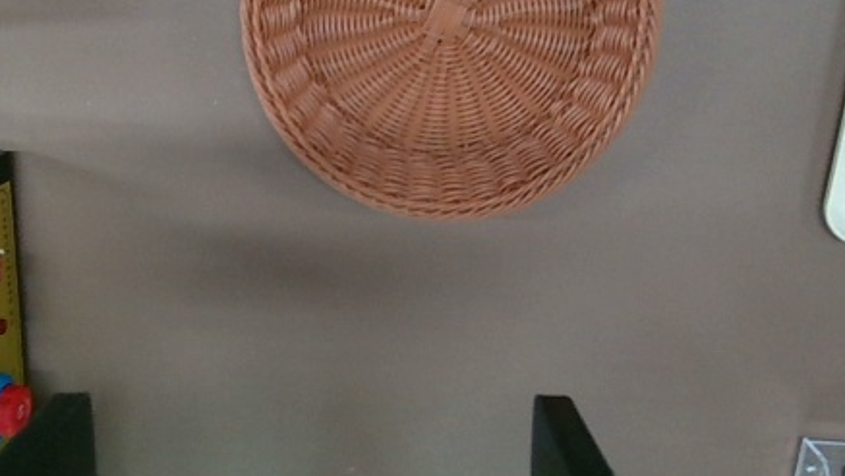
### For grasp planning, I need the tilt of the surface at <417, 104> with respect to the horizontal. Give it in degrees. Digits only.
2

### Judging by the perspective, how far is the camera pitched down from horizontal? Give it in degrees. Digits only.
70

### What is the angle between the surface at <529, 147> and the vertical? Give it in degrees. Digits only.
43

